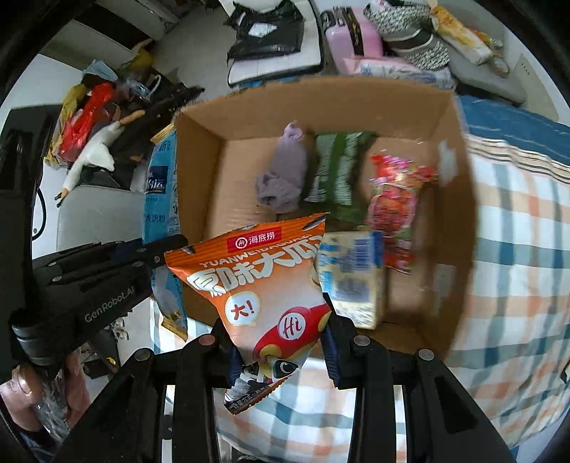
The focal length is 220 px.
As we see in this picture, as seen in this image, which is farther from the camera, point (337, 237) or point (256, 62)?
point (256, 62)

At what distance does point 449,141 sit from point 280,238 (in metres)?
0.21

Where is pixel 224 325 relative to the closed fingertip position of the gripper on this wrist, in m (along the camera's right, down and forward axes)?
(-0.024, -0.004, -0.051)

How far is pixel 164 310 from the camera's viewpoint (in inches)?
5.88

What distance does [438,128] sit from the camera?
0.18 metres

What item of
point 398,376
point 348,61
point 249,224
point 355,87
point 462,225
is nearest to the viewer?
point 398,376

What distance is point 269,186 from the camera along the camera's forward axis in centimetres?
22.9

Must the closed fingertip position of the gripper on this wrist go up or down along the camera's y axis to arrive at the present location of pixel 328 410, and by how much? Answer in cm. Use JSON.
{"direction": "down", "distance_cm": 19.3}

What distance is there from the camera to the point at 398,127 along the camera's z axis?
0.22 meters

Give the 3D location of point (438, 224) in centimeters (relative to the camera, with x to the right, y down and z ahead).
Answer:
(17.4, -1.8, 20.1)

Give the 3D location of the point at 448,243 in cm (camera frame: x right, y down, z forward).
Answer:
(16.1, 0.3, 16.9)

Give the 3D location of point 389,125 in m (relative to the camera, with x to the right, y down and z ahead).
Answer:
(0.130, -0.141, 0.218)

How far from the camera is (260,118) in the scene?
25.5 centimetres

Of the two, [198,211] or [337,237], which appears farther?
[198,211]

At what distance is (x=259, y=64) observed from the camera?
69.7 cm

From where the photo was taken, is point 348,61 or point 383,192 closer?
point 383,192

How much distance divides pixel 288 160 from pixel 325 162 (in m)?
0.04

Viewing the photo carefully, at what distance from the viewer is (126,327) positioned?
1468 millimetres

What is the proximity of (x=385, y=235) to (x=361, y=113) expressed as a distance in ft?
0.47

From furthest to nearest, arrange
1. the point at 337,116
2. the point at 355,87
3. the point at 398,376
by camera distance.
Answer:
the point at 337,116, the point at 355,87, the point at 398,376

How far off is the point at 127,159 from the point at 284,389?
1.86m

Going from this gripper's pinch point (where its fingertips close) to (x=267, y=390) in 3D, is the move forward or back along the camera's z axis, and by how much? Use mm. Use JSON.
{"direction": "back", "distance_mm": 44}

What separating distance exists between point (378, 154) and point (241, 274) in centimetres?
23.6

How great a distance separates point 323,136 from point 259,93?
9.1cm

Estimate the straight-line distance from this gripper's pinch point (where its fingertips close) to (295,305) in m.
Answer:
0.04

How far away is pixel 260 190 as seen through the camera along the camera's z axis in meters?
0.23

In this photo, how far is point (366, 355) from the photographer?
0.07 m
